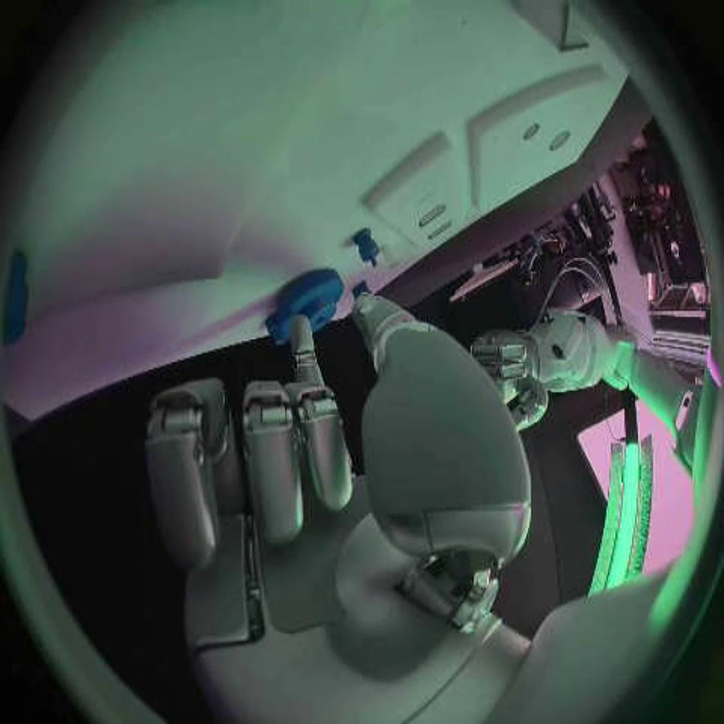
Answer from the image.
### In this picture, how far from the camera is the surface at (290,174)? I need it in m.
around 0.061 m

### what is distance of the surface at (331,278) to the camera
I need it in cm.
around 15.2 cm

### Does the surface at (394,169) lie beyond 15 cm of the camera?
no

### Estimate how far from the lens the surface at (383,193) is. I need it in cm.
around 9.6 cm

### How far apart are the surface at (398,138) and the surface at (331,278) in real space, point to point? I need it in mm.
around 97 mm

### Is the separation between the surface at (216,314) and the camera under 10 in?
yes

